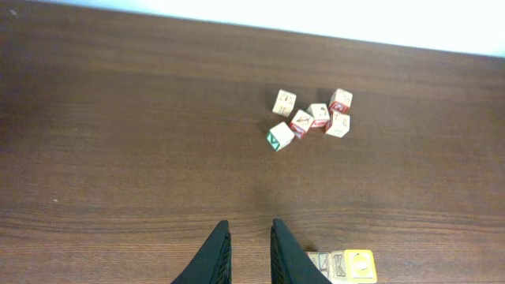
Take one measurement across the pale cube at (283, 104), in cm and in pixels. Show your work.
Physical size ≈ 3.9 cm
Opposite edges: (281, 114), (288, 92)
Size in pixels = sqrt((288 - 281)^2 + (114 - 92)^2) = 23 px
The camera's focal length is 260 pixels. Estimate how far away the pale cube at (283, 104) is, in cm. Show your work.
Distance = focal length * physical size / size in pixels = 260 * 3.9 / 23 = 44.1 cm
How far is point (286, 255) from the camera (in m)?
0.069
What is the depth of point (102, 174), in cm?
36.1
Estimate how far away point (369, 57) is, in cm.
56.4
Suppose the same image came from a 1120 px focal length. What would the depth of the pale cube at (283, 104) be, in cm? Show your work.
Distance = focal length * physical size / size in pixels = 1120 * 3.9 / 23 = 189.9 cm
